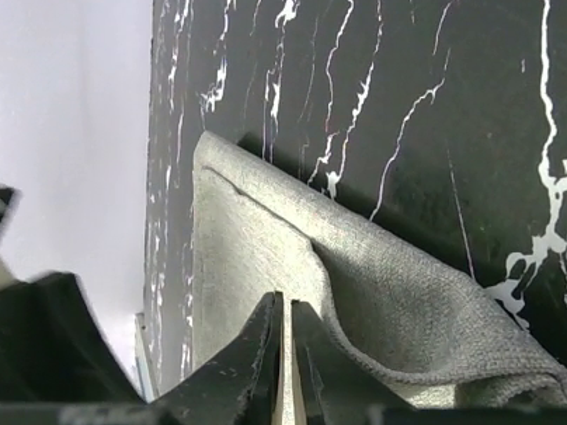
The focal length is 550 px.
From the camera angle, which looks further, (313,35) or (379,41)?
(313,35)

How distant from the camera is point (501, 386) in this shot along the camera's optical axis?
0.109 m

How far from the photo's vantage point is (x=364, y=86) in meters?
0.179

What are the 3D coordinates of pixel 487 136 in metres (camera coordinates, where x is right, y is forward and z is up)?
(0.048, 0.128, 0.018)

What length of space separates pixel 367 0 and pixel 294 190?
72 millimetres

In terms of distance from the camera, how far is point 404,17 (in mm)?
157

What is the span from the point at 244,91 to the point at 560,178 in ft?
0.669

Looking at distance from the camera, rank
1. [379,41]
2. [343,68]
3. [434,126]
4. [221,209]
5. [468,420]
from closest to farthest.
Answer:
[468,420] → [434,126] → [379,41] → [343,68] → [221,209]

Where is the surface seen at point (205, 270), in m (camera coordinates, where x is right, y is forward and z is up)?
(-0.046, 0.323, -0.034)

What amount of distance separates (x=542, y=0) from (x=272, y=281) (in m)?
0.154

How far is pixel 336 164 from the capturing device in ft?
0.656

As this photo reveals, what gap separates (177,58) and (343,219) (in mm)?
312

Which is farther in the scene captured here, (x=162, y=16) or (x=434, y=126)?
(x=162, y=16)

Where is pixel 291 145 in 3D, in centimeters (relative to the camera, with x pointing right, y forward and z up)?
(0.3, 23.7, 2.9)

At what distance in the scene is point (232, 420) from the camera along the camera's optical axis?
0.067 meters

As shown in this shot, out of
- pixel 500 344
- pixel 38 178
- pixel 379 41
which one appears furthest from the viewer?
pixel 38 178

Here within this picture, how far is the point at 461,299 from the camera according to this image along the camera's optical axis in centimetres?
12.8

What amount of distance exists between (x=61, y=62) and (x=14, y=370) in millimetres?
413

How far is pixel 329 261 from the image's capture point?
0.603 feet

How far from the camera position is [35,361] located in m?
0.276

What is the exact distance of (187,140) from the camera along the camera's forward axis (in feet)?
1.387
